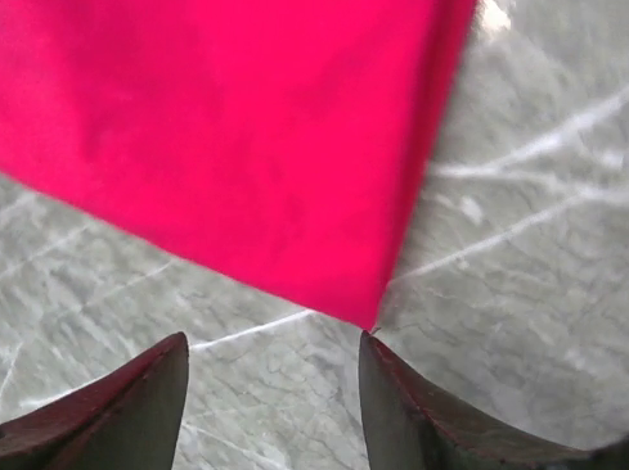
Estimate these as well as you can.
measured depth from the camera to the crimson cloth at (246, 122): 17.4 cm
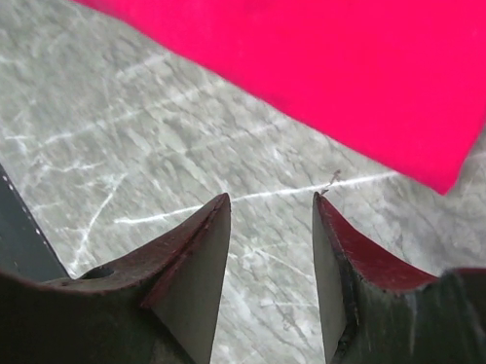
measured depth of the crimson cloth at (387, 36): 16.8 cm
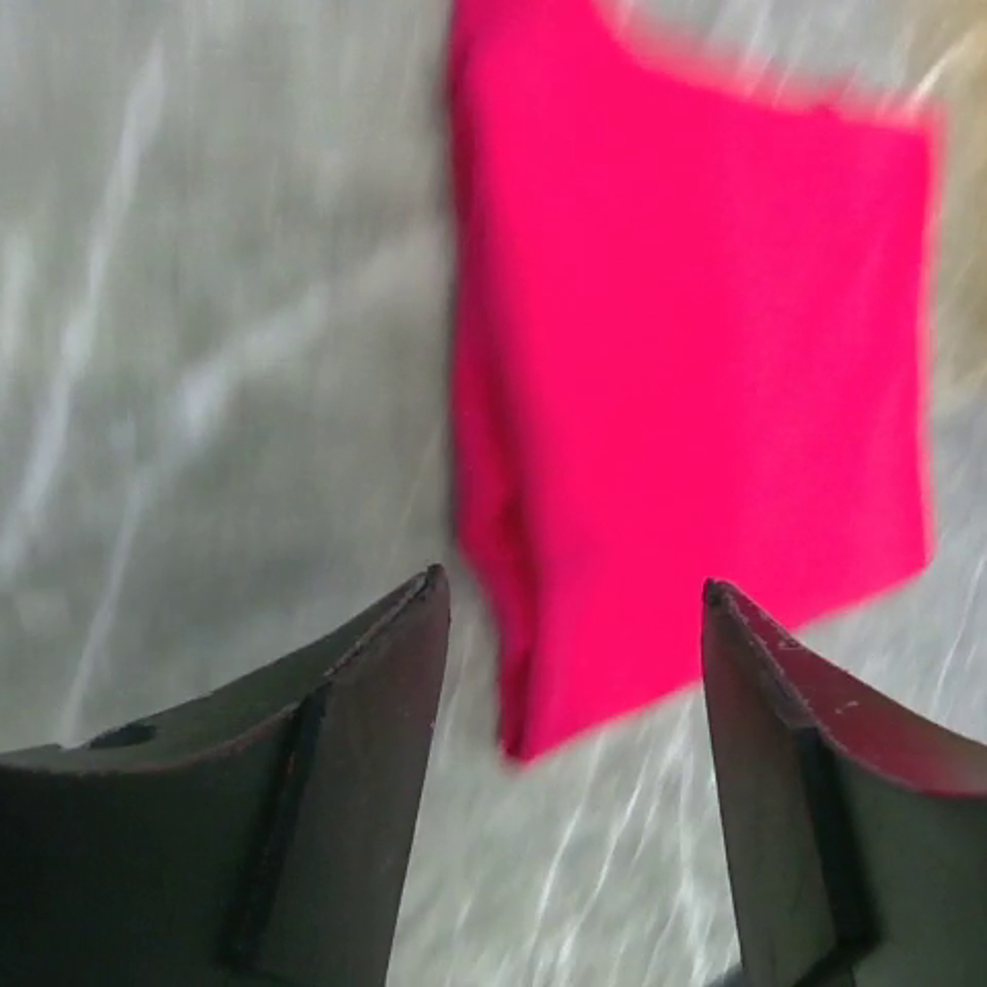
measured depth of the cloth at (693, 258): 27.3 cm
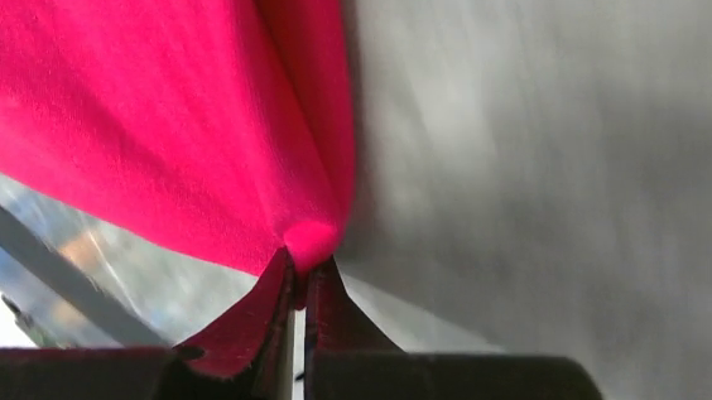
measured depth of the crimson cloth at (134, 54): 13.4 cm
